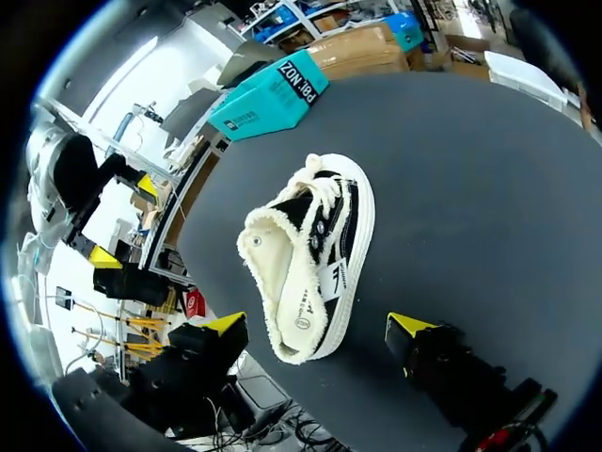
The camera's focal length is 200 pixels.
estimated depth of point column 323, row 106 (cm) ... 42
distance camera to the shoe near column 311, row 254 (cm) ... 16
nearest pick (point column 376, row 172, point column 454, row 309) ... point column 454, row 309
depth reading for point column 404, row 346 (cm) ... 8
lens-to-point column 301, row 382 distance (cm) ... 20
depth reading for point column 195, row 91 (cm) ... 198
